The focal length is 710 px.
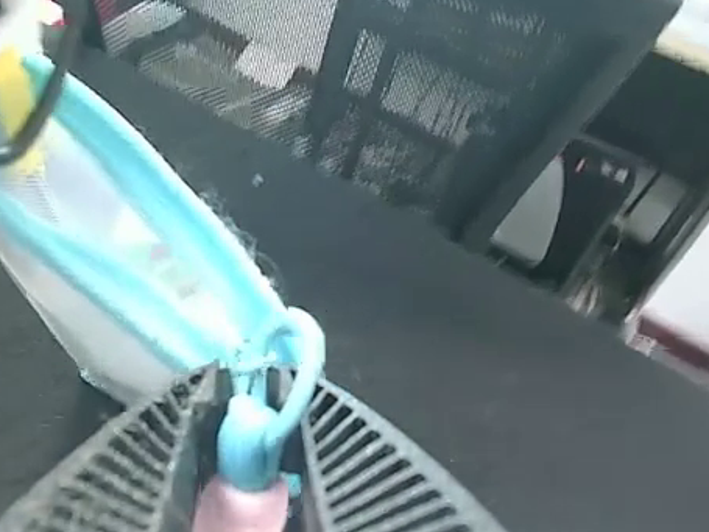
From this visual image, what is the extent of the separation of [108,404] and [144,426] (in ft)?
0.743

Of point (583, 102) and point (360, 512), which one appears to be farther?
point (583, 102)

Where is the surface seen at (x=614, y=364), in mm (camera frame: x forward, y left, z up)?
(442, -155, -59)

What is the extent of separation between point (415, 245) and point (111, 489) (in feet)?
1.307

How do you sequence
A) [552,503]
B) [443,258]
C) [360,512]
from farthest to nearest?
[443,258] → [552,503] → [360,512]

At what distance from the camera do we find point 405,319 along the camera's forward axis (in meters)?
0.422

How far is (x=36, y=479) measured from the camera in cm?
28.1

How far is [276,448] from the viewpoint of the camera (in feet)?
0.390

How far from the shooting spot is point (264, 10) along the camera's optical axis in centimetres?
54.2

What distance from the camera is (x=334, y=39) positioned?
0.531 m

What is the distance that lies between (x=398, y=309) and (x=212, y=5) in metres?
0.304

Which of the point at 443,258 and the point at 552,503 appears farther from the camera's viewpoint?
the point at 443,258

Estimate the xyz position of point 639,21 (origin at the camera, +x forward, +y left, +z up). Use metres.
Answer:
(0.430, -0.166, 0.143)

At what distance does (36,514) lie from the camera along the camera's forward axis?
87 millimetres

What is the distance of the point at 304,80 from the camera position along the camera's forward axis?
56.4 centimetres

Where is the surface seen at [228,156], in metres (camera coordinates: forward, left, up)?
(0.505, 0.091, 0.079)

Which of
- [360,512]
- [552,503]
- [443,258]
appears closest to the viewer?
[360,512]

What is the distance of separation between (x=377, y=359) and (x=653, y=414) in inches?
6.34

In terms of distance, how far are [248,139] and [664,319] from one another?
1377 mm

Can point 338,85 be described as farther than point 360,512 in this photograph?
Yes

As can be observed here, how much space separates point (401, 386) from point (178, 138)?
254mm

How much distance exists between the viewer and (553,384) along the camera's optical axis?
0.415 metres

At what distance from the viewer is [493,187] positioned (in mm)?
531
